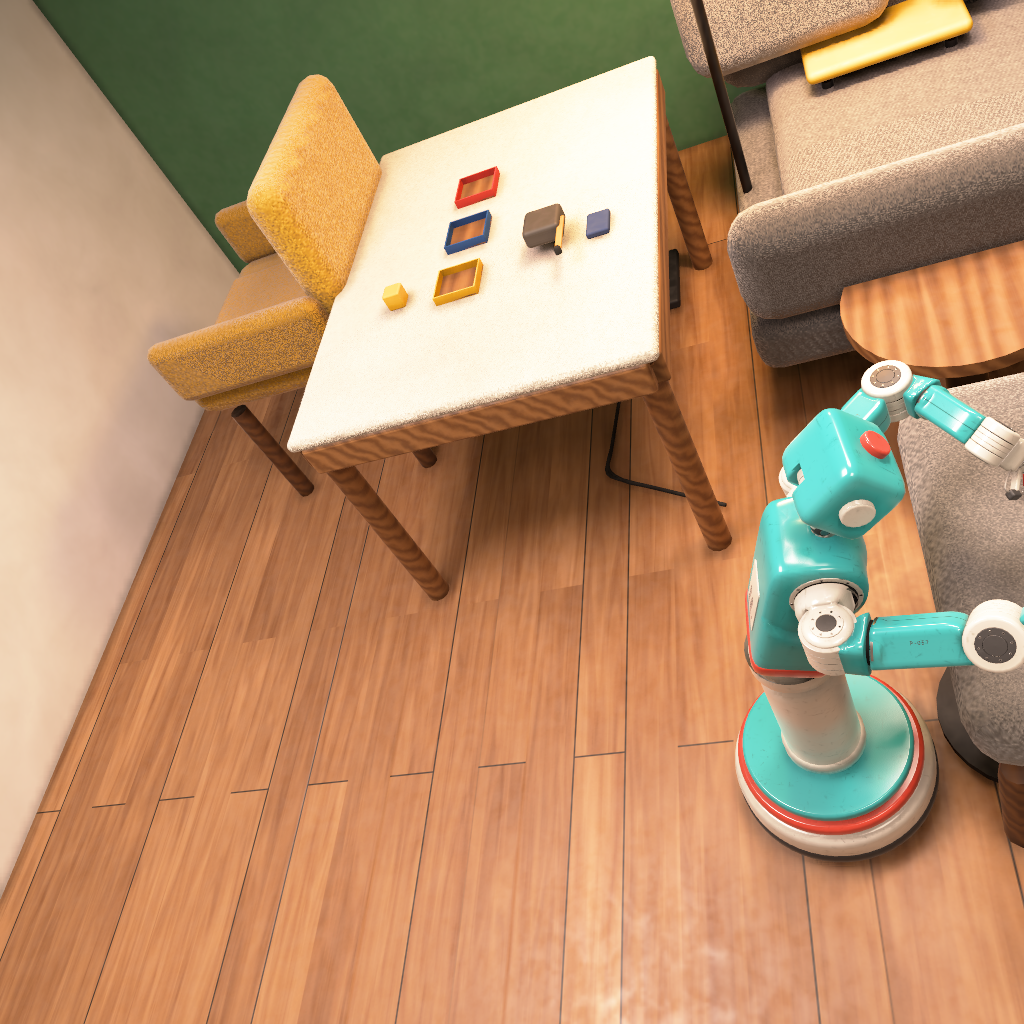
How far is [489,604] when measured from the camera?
9.105ft

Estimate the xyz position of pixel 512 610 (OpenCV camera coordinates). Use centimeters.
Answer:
(0.1, 27.9, 272.6)

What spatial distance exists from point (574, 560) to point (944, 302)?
115.8 centimetres

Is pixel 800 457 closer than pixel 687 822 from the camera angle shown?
Yes

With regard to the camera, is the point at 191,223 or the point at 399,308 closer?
the point at 399,308

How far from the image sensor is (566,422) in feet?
10.278

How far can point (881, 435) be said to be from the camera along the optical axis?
1.360 meters

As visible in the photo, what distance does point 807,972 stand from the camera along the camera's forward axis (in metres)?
1.854

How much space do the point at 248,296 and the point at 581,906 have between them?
223.9cm

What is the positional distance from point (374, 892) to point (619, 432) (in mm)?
1506

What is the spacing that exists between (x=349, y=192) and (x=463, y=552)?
3.726 feet

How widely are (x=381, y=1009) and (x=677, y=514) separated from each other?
1449 mm

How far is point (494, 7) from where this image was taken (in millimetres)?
3519

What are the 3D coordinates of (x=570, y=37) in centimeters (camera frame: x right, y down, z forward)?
(21.8, -176.6, 357.7)

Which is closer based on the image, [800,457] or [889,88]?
[800,457]

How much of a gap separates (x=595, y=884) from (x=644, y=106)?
205.0cm

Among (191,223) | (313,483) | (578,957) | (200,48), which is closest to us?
(578,957)

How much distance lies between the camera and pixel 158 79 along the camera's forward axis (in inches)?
151.59

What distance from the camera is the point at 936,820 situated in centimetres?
193.0

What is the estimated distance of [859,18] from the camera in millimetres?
2763

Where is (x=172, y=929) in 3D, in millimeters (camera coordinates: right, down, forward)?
(-888, 1093, 2516)

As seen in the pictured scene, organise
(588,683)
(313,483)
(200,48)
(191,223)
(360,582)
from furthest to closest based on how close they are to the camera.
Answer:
(191,223)
(200,48)
(313,483)
(360,582)
(588,683)

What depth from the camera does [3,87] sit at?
343.6cm
